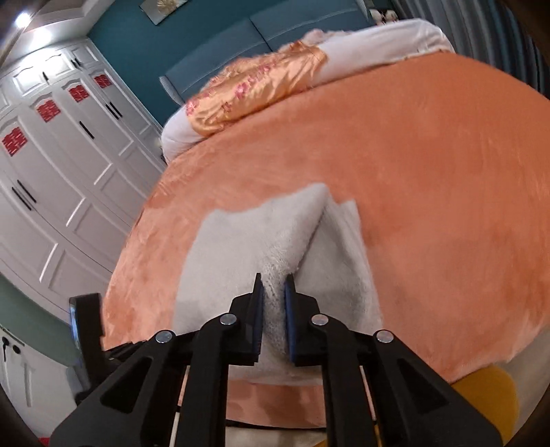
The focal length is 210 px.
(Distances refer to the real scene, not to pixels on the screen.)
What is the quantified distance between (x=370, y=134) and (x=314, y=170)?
0.15 m

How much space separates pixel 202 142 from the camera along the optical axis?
3.376 feet

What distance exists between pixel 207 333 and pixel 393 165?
0.34 metres

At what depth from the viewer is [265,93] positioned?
81.2 cm

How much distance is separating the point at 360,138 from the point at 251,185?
264 millimetres

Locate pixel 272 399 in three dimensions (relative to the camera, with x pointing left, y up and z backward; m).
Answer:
(0.003, -0.200, -0.180)

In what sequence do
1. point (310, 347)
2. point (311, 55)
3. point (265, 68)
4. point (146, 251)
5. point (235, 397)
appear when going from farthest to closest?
point (265, 68) > point (311, 55) > point (146, 251) > point (235, 397) > point (310, 347)

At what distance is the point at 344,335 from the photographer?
71mm

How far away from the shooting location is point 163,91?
1560 mm

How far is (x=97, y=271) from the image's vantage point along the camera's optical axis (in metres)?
0.94

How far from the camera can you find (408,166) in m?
0.28

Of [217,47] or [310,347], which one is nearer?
[310,347]

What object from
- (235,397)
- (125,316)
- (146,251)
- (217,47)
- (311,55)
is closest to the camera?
(235,397)

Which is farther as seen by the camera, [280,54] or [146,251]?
[280,54]

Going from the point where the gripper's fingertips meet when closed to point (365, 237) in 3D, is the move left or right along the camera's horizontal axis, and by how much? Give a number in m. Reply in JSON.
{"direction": "right", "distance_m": 0.115}

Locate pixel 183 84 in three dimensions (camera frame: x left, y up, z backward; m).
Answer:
(0.811, 1.229, -1.452)

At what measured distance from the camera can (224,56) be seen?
1298 millimetres

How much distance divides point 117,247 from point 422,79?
5.989 ft

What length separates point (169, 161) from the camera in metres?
1.17

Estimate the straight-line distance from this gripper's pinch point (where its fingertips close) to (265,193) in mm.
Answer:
319

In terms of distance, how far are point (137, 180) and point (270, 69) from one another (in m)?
1.39

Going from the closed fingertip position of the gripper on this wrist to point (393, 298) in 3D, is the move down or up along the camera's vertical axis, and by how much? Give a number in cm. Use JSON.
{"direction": "down", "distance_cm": 4.3}

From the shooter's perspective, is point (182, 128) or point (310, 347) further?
point (182, 128)

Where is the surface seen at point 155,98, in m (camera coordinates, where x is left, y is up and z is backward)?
(1.201, 1.257, -1.613)

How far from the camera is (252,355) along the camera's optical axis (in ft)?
0.22

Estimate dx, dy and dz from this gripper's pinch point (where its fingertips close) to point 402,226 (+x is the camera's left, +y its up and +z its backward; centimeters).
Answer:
(-15.8, 3.2, -10.3)

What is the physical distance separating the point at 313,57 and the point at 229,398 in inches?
40.98
